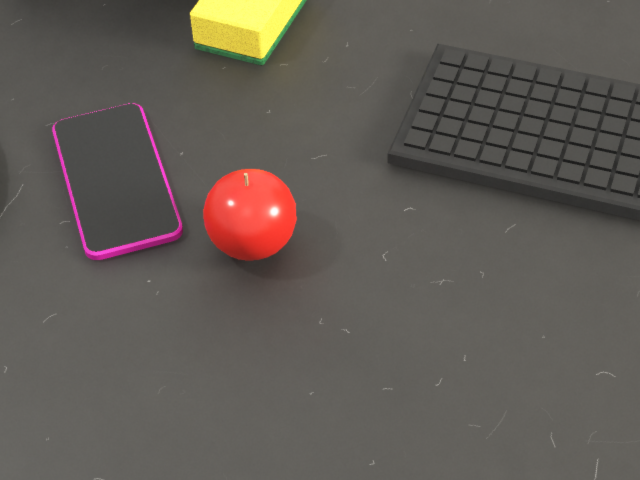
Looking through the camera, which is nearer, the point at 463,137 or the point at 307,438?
the point at 307,438

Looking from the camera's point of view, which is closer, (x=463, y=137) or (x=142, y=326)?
(x=142, y=326)

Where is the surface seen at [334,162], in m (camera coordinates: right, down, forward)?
(0.011, -0.057, 0.966)

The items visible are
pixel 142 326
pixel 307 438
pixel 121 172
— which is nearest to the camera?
pixel 307 438

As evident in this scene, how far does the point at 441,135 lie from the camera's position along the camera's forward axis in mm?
957

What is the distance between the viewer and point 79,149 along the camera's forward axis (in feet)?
3.192

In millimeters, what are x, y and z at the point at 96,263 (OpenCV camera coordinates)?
(-156, 16, 908)

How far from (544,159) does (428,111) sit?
0.318ft

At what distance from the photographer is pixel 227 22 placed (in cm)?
102.2

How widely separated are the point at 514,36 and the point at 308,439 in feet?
1.361

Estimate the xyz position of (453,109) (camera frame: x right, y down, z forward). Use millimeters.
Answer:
(100, -98, 975)

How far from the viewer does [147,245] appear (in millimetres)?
913

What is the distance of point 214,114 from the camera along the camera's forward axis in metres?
1.005

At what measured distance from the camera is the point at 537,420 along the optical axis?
81.0cm

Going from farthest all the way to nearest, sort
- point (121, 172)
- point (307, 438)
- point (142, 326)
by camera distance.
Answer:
1. point (121, 172)
2. point (142, 326)
3. point (307, 438)

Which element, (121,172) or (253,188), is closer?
(253,188)

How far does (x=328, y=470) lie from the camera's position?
0.791 metres

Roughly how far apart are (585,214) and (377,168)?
0.507 ft

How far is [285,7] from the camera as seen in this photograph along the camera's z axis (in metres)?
1.051

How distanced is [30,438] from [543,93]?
454mm

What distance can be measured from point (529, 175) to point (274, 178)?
0.612 feet

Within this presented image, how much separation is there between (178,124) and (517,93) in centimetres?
25.9

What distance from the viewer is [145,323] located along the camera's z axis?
871 millimetres
